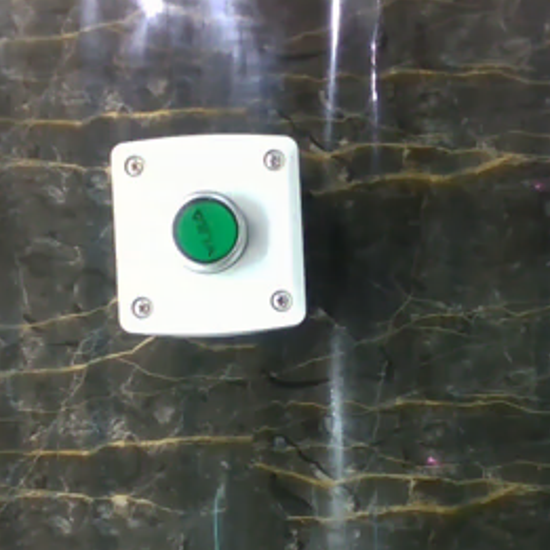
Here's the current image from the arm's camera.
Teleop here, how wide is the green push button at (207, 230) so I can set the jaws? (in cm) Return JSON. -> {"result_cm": 2.3}
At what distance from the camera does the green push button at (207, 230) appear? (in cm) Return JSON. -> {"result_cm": 33.6}
